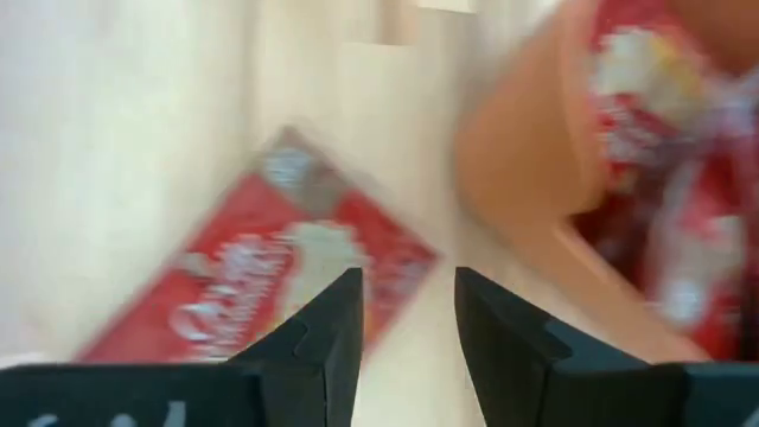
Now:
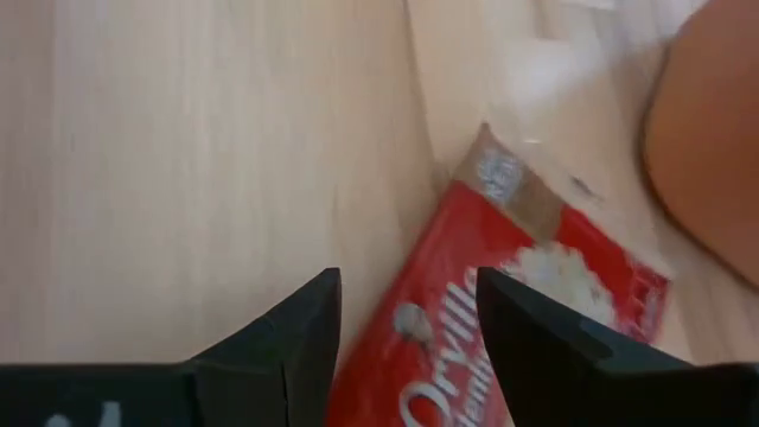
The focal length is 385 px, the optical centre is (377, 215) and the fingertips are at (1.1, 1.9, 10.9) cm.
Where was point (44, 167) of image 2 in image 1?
out of view
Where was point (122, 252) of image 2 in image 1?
out of view
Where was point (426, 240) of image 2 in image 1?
[217, 212]
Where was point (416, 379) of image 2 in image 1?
[190, 302]
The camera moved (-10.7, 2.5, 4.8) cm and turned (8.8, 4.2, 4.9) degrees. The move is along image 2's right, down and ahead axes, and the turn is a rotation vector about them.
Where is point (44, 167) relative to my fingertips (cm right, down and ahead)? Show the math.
Match in image 1: out of view, so can't triangulate
Depth ≈ 10.0 cm
Right of the camera ≈ -8.8 cm
Down from the camera ≈ -1.3 cm
From the fingertips = (right, down, depth) − fingertips = (-8.8, -1.3, 10.0) − (1.1, 1.9, 10.9) = (-9.9, -3.2, -0.9) cm
Would closing now pinch that exact spot? no
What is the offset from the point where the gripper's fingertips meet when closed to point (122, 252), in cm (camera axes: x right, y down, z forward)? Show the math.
Match in image 1: out of view, so can't triangulate
Depth ≈ 10.1 cm
Right of the camera = (x − centre x) × depth / focal length = (122 − 377) × 10.1 / 385 = -6.7 cm
Down from the camera = (y − centre y) × depth / focal length = (252 − 215) × 10.1 / 385 = 1.0 cm
From the fingertips = (right, down, depth) − fingertips = (-6.7, 1.0, 10.1) − (1.1, 1.9, 10.9) = (-7.8, -0.9, -0.8) cm
Would closing now pinch that exact spot? no
